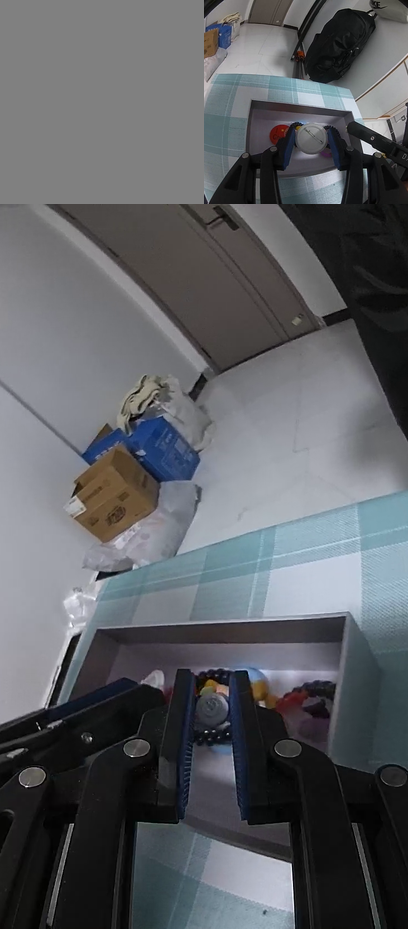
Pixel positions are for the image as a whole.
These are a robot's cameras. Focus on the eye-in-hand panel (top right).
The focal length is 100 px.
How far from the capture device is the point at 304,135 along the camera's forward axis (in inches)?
4.64

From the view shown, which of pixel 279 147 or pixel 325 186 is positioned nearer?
pixel 279 147

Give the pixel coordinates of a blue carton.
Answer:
(225,33)

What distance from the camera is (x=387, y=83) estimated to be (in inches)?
12.53

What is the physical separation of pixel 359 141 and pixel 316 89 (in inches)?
6.85

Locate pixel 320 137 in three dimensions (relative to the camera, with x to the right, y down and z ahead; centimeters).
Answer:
(1.9, 4.4, 11.5)

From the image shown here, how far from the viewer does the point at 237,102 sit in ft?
0.523

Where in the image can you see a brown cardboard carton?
(205,45)

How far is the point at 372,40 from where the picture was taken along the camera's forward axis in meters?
0.301

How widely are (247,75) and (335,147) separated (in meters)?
0.235

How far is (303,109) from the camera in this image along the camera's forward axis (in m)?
0.149

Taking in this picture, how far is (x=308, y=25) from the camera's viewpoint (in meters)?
0.668

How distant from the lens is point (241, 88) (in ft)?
0.584

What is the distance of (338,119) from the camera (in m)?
0.201

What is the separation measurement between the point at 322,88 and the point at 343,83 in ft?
0.868

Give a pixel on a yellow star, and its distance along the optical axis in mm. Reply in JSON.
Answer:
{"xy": [282, 130], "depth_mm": 159}

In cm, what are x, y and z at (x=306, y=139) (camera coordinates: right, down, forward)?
(0.1, 4.7, 11.5)

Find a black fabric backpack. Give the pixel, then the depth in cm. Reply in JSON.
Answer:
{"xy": [339, 47], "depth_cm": 33.0}

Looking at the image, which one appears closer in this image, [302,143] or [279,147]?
[279,147]

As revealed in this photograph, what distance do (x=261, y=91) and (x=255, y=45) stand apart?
116.2 cm

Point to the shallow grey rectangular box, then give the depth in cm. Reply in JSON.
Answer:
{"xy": [298, 107], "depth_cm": 14.4}

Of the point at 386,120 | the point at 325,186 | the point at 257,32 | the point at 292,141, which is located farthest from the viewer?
the point at 386,120

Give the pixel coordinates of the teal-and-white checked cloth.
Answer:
(224, 110)
